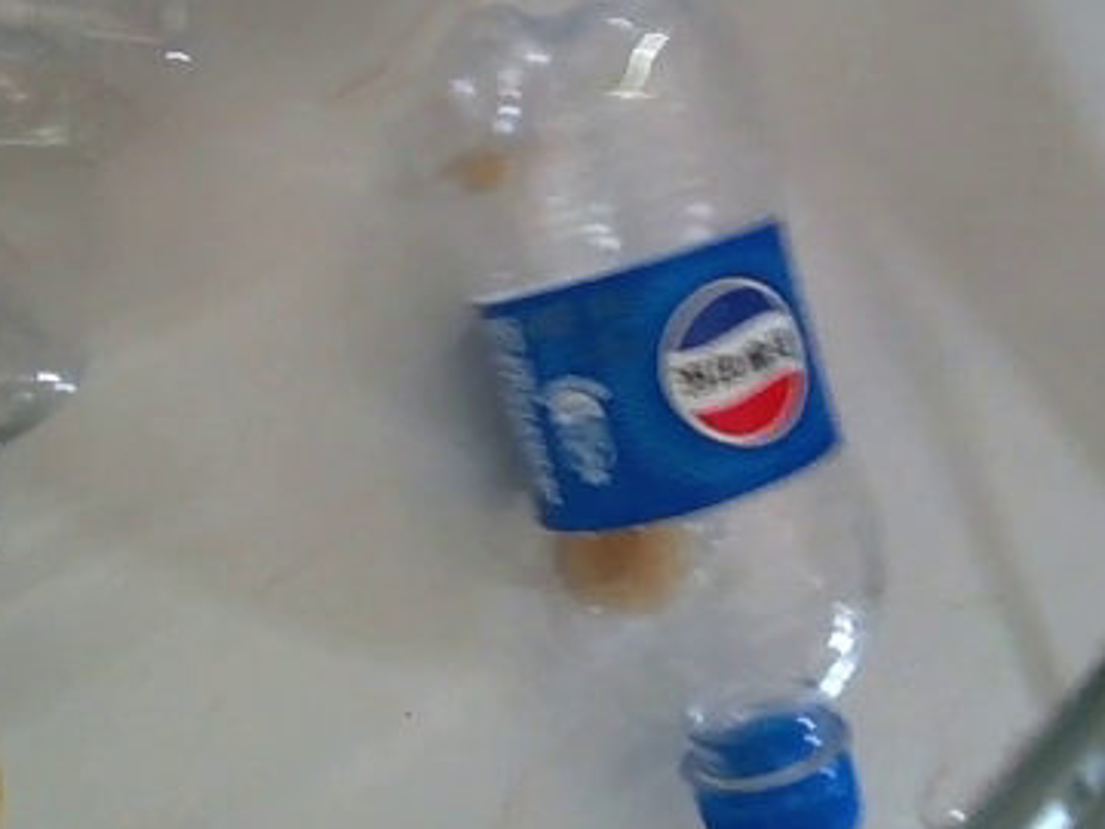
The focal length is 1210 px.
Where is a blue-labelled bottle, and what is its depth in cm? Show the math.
Position in the image: (655, 422)
Opposite edges: (528, 471), (823, 385)
Apparent size = √((823 − 528)² + (471 − 385)²) = 307 px
Physical size ≈ 5.2 cm
Depth = focal length × physical size / apparent size = 1210 × 5.2 / 307 = 20.5 cm
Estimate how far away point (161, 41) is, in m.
0.21
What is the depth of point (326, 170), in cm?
22.1
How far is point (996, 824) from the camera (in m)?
0.30
